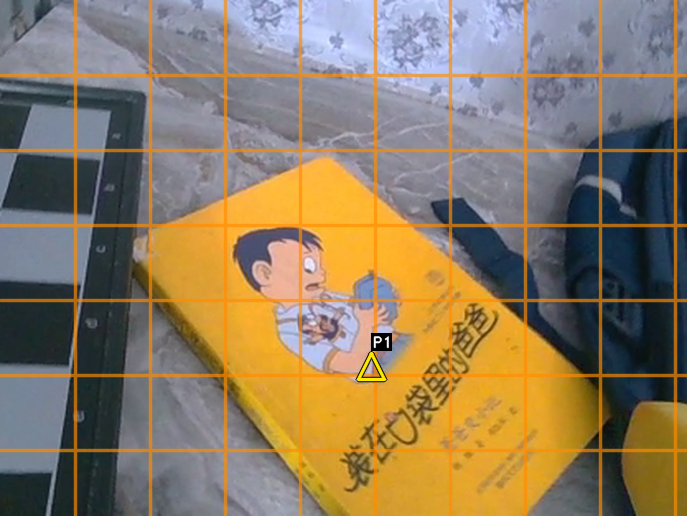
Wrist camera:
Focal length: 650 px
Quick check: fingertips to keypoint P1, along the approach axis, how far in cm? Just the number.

17.0

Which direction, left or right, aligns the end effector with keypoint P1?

right

